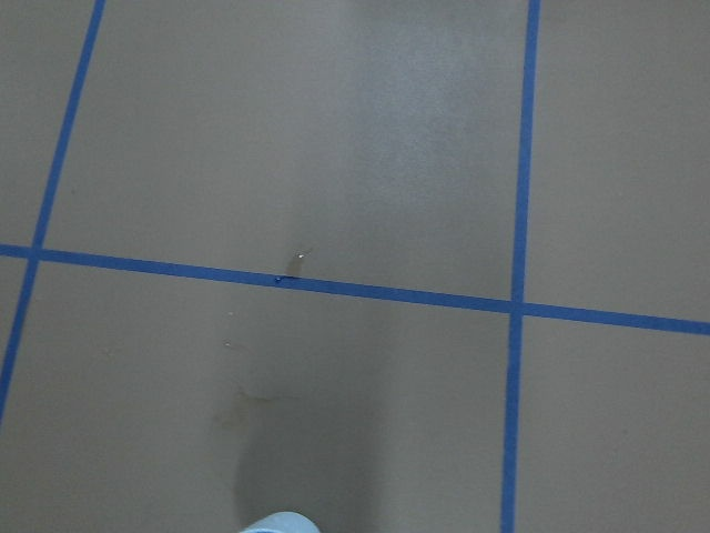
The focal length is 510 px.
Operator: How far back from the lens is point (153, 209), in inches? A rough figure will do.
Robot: 17 in.
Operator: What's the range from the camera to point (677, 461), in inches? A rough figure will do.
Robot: Estimated at 15 in.
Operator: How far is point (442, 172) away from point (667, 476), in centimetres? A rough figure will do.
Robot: My estimate is 29 cm.
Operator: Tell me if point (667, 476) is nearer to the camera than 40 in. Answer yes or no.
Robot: Yes
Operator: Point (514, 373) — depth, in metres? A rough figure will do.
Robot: About 0.40 m.
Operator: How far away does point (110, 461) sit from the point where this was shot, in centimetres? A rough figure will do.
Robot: Somewhere near 40 cm.
